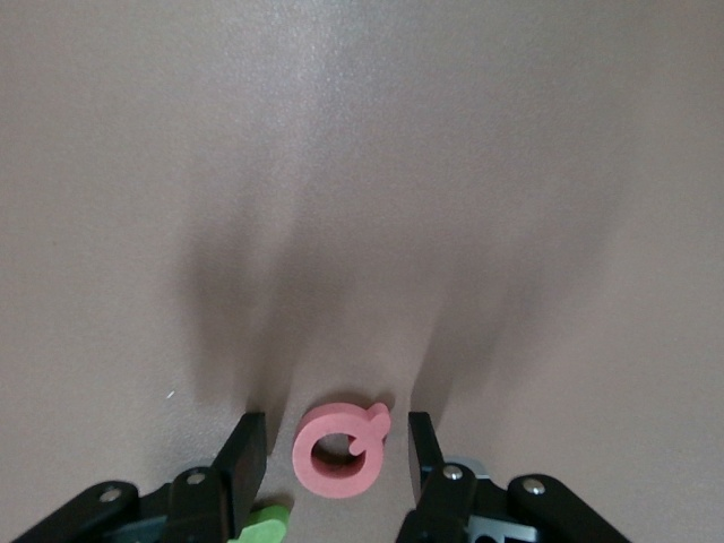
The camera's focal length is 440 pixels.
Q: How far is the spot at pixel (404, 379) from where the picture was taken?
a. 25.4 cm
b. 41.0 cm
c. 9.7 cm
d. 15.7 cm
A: d. 15.7 cm
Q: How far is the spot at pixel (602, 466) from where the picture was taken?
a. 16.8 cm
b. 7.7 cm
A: a. 16.8 cm
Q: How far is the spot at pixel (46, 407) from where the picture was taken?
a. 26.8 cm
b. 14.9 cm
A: b. 14.9 cm
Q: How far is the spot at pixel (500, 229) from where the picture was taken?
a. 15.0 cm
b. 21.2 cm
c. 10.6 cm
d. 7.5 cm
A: a. 15.0 cm
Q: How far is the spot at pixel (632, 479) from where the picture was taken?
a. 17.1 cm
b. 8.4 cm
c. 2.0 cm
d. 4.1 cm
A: a. 17.1 cm
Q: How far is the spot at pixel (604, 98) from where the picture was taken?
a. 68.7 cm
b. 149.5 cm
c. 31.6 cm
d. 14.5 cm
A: d. 14.5 cm
